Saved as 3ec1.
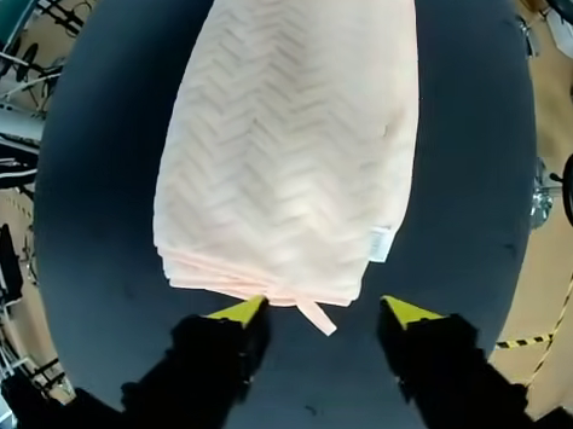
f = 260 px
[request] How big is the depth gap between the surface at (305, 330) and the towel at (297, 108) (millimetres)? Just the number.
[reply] 34
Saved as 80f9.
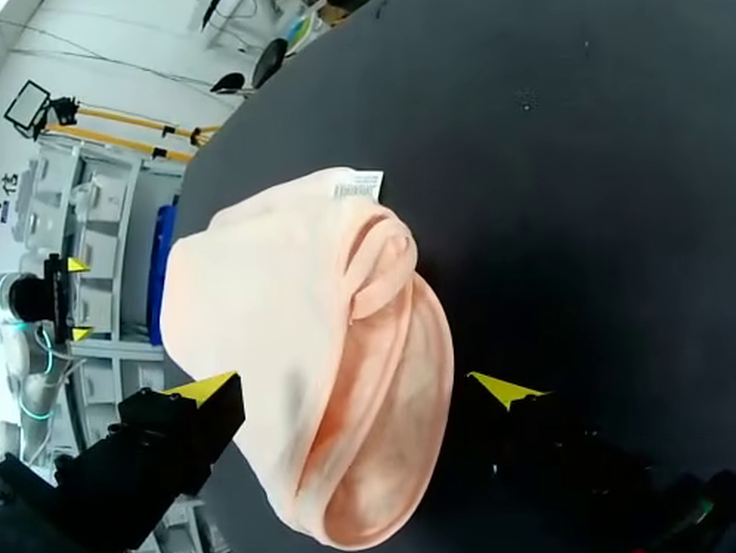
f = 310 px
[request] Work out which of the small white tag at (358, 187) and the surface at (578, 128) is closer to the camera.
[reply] surface at (578, 128)
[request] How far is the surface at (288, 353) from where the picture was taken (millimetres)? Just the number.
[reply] 139
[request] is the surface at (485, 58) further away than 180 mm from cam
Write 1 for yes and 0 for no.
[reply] 0
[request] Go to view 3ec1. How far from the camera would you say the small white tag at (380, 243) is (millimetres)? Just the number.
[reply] 193
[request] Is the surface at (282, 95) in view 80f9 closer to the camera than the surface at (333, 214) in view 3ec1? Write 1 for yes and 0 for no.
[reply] 0
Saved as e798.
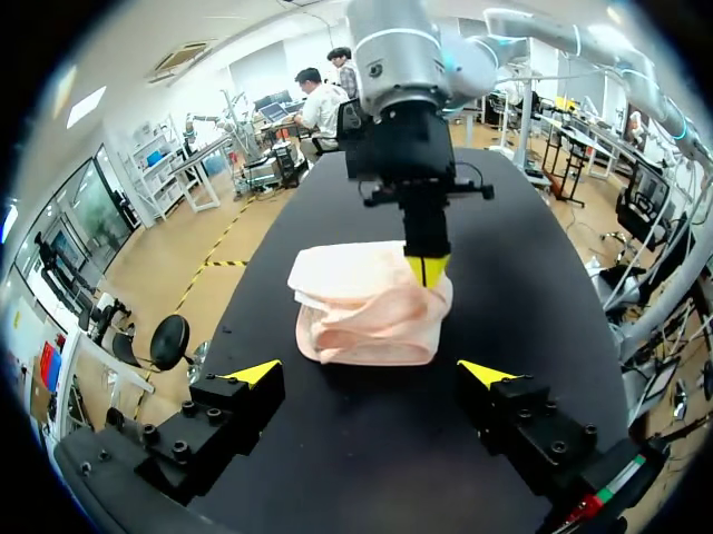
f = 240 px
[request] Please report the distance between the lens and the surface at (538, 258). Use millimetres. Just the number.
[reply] 353
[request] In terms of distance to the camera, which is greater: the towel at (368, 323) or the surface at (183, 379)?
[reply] surface at (183, 379)
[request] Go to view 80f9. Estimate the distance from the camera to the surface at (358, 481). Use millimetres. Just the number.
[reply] 106
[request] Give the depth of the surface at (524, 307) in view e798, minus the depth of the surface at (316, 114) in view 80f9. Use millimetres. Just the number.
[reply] 90
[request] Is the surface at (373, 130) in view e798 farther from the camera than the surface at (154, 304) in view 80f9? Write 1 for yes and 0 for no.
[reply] 0
